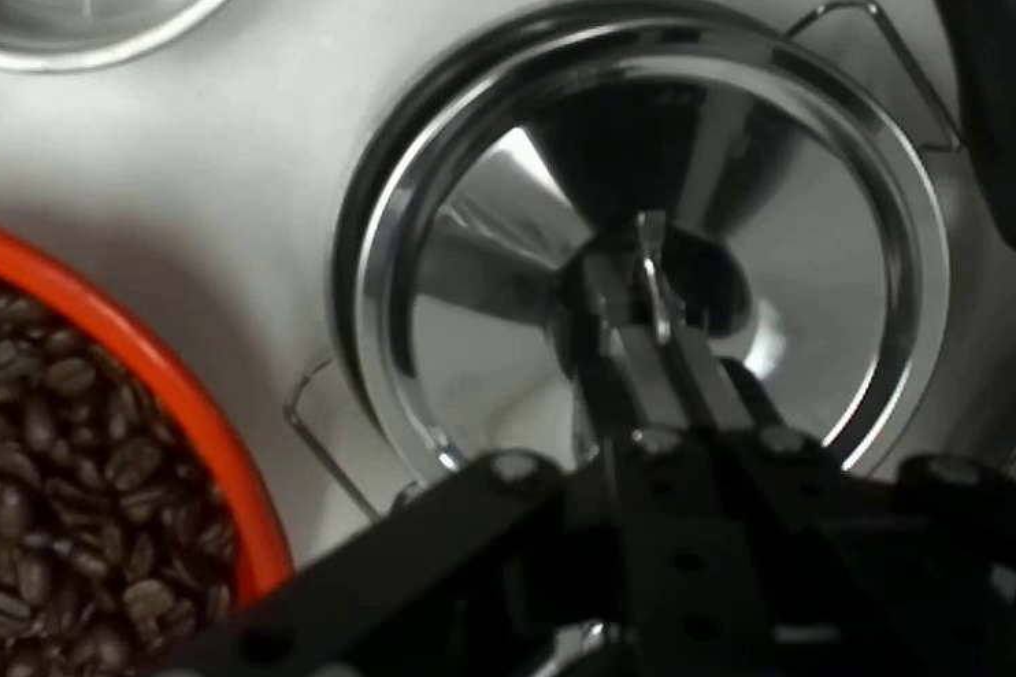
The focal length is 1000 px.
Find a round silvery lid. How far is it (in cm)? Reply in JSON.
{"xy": [629, 106], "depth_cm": 17.4}
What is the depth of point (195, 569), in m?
0.205
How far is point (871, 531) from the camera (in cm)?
10.4
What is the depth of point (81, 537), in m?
0.208
